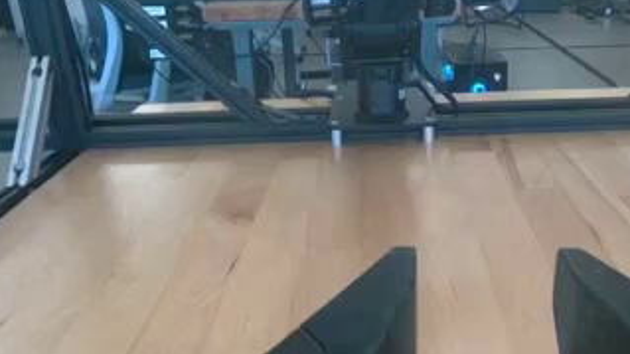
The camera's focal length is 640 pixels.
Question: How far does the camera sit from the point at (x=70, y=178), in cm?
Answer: 72.4

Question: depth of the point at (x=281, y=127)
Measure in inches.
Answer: 30.9

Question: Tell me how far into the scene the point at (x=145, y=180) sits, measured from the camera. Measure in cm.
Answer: 69.8

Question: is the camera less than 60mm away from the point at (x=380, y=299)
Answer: no

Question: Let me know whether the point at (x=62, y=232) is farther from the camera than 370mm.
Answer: yes

